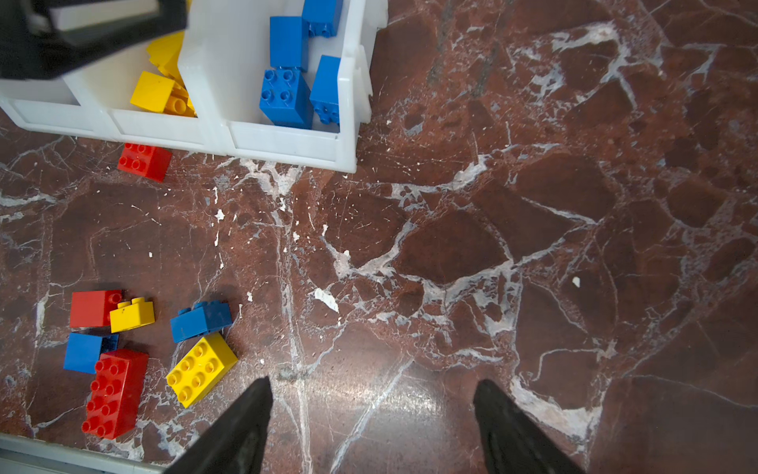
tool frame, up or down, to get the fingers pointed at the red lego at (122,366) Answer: down
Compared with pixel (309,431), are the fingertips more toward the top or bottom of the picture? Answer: Top.
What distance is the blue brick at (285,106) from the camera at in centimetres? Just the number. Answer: 21.7
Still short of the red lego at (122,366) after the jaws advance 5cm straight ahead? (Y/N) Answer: Y.
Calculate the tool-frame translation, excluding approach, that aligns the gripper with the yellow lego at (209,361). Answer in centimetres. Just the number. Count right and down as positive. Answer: [-13.2, 9.9]
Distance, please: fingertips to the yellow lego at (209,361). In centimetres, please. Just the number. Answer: 19.1
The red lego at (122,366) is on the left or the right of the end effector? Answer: left
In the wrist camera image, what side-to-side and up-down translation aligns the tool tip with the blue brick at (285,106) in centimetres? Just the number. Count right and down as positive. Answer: [-6.5, -8.0]
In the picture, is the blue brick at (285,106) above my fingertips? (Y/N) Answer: Y.
